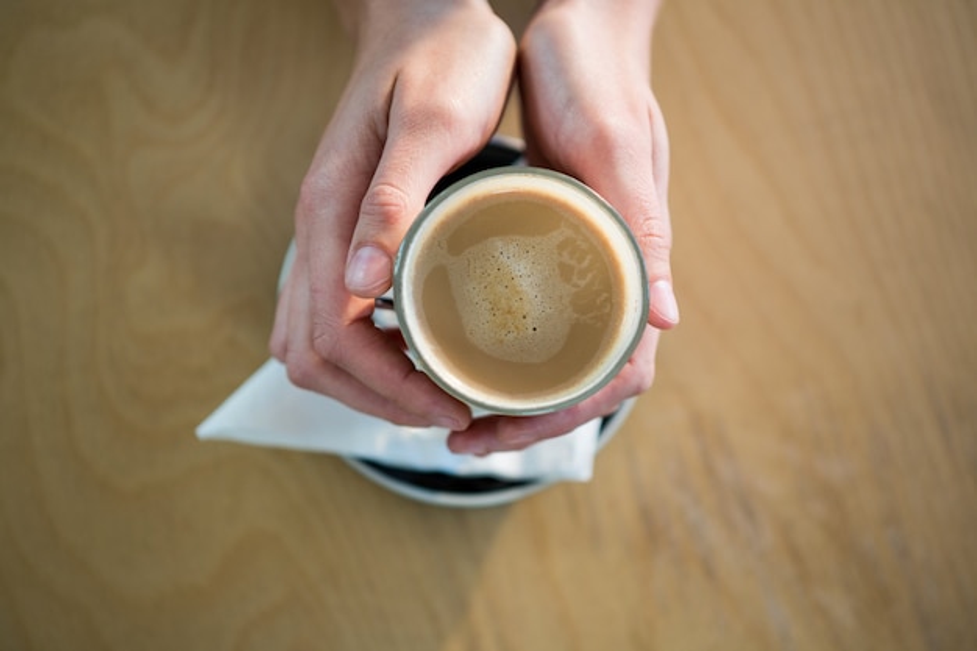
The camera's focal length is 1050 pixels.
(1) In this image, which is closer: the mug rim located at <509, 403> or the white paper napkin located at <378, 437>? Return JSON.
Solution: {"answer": "mug rim"}
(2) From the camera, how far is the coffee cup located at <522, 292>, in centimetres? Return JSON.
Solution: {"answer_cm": 35.9}
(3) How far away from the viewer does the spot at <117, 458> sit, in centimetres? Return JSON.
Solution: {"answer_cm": 46.7}
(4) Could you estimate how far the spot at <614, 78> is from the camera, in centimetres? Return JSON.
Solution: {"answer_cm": 40.7}
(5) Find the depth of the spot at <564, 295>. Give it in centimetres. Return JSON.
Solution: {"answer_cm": 36.1}
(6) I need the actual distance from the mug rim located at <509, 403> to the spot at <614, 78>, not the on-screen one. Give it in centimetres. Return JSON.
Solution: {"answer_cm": 14.3}
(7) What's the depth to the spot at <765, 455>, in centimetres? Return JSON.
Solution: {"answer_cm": 48.0}
